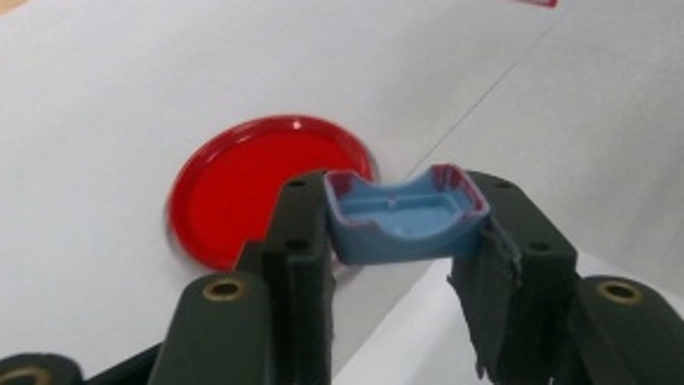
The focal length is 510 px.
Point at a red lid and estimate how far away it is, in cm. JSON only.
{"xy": [273, 149], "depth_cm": 19.8}
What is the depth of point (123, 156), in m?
0.227
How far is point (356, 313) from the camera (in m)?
0.167
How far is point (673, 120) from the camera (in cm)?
20.0
